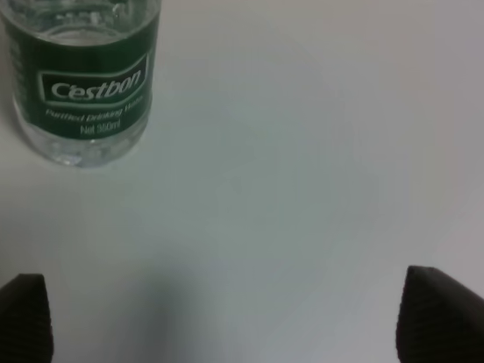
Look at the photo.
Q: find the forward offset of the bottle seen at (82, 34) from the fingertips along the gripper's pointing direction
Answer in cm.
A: 8.6 cm
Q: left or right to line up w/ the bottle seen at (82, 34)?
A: Left
